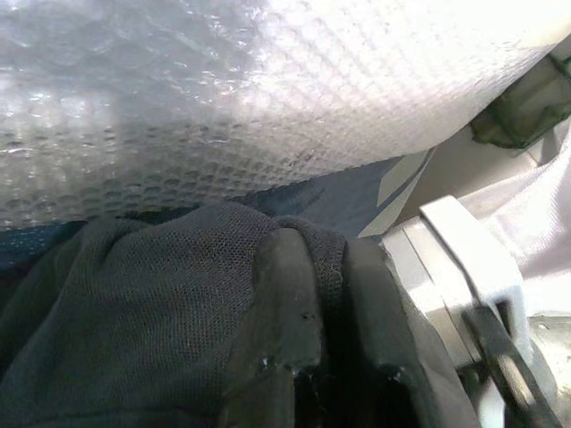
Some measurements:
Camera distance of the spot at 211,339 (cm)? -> 9.2 cm, roughly.
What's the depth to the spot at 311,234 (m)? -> Maybe 0.092 m.
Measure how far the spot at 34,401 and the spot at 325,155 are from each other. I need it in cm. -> The distance is about 18.7 cm.
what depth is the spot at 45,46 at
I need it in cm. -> Looks like 9.1 cm.
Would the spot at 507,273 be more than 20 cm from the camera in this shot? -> No.
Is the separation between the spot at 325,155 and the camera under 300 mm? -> Yes.
